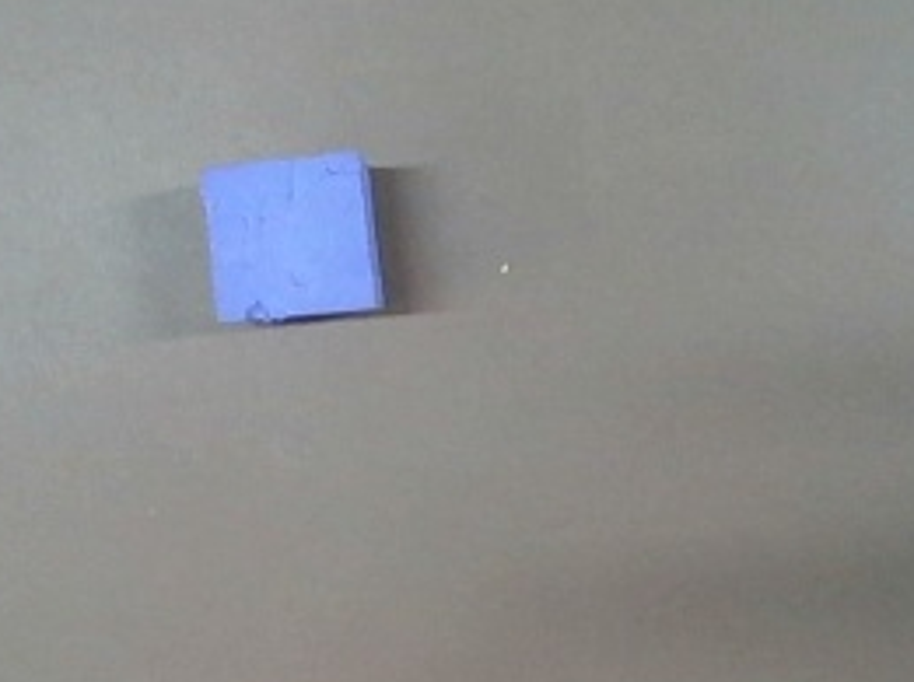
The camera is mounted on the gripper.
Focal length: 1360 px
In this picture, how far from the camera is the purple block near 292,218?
Around 51.3 cm.
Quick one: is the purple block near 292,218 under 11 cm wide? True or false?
True
